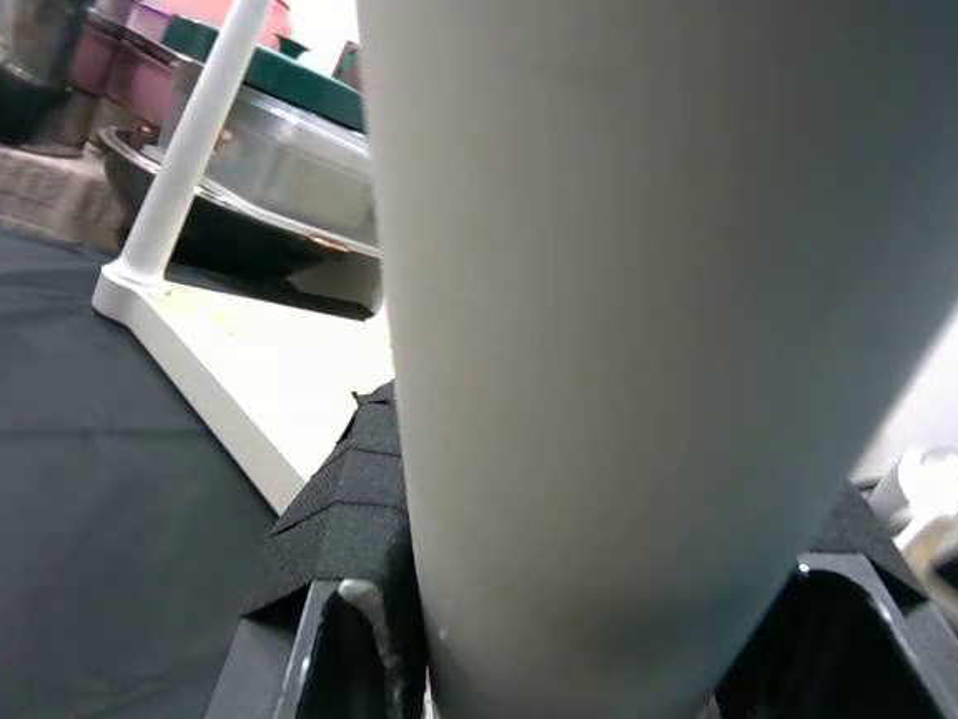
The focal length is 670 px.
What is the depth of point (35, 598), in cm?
27.4
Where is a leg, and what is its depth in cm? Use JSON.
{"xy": [626, 287], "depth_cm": 4.3}
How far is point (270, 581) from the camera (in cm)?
6.3
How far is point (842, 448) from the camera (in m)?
0.052
